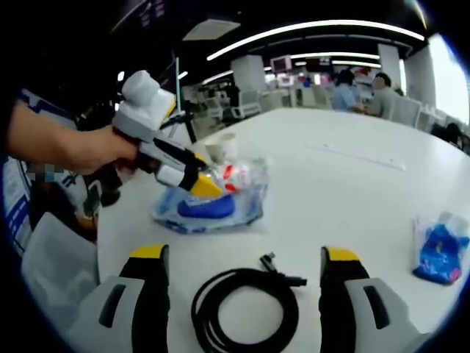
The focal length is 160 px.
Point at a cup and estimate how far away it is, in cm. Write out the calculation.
Location: (222, 146)
Opposite edges: (207, 151), (237, 144)
Size in pixels = √((237 − 207)² + (151 − 144)²) = 31 px
True size ≈ 6.4 cm
Depth = focal length × true size ÷ size in pixels = 160 × 6.4 ÷ 31 = 33.0 cm
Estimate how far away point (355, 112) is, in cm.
151.1
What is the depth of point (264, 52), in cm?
435.5
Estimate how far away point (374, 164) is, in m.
0.263
